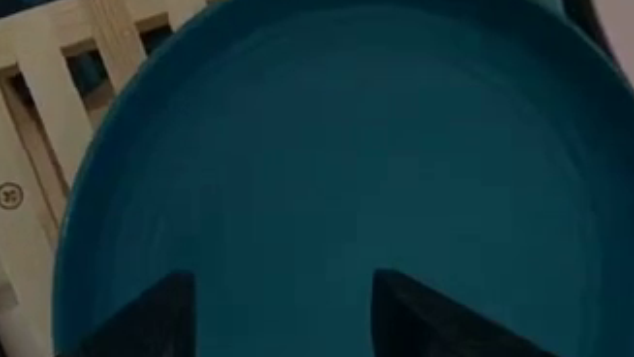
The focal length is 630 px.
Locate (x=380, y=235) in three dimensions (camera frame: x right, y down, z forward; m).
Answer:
(0.019, 0.018, 0.200)

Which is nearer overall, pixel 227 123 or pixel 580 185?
pixel 227 123

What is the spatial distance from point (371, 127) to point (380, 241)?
0.04 meters

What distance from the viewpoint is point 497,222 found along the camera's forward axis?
8.41 inches

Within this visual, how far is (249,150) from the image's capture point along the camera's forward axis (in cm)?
18.3

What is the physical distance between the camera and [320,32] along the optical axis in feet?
0.62

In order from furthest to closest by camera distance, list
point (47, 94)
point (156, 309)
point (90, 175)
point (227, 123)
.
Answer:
point (47, 94) → point (227, 123) → point (90, 175) → point (156, 309)

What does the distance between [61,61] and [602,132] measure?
180mm

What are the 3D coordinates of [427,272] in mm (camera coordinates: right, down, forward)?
(34, 30, 206)

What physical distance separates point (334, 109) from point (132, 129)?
0.06m

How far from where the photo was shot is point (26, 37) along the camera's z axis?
0.20 metres

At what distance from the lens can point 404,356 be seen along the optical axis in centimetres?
9.2

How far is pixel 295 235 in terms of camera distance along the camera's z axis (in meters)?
0.19

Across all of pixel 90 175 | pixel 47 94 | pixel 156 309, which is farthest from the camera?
pixel 47 94

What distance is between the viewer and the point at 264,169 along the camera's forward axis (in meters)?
0.18

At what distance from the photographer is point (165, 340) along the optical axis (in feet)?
0.25

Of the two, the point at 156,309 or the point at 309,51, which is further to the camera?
the point at 309,51

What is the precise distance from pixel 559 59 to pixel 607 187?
46 mm

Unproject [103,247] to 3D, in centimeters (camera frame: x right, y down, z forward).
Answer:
(-5.8, 1.9, 16.4)

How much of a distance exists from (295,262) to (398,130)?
5.3cm

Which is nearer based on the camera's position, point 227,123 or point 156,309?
point 156,309

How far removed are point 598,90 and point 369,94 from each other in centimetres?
7.3

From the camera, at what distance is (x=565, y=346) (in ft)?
0.72
